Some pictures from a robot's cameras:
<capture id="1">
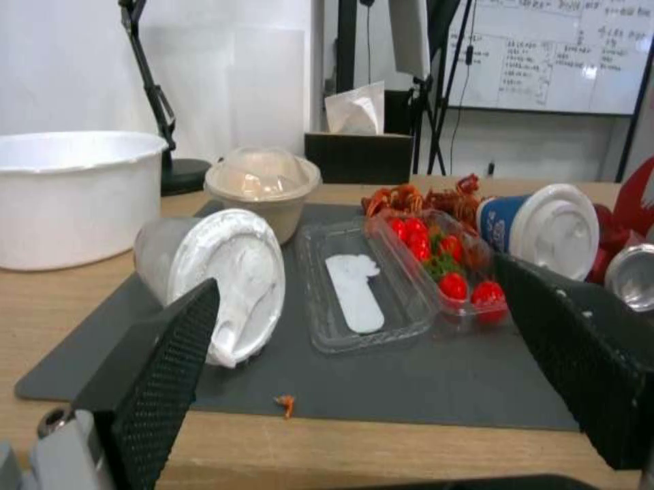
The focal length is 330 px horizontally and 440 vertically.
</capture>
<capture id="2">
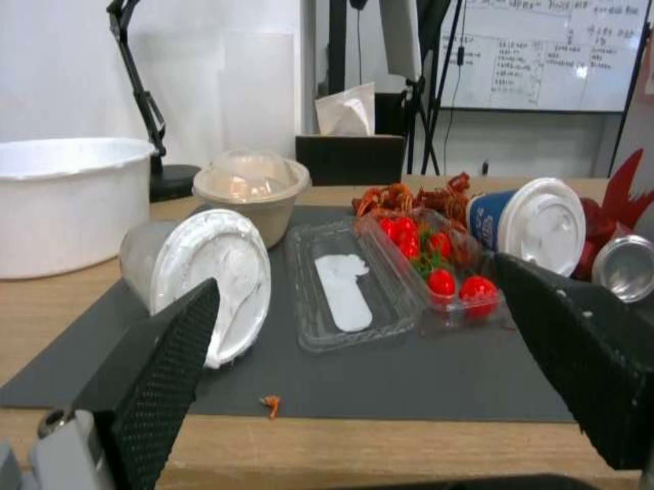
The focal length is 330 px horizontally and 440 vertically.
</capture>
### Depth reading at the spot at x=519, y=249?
Roughly 12.6 inches from the viewpoint.

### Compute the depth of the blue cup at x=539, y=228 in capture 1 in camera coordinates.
The blue cup at x=539, y=228 in capture 1 sits about 12.4 inches away.

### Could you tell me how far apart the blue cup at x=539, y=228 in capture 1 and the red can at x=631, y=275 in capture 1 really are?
Approximately 3.8 inches.

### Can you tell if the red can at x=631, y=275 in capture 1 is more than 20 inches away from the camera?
nope

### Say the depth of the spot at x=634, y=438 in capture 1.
That's 2.6 inches.

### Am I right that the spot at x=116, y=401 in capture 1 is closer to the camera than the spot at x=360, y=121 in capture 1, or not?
yep

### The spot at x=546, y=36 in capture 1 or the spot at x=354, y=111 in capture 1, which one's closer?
The spot at x=354, y=111 in capture 1 is nearer the lens.

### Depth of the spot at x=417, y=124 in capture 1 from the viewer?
Around 78.6 inches.

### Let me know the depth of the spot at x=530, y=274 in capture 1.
I'd say 3.8 inches.

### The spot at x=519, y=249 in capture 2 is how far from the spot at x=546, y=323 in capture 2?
10.4 inches or so.

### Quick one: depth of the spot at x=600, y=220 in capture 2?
14.5 inches from the camera.

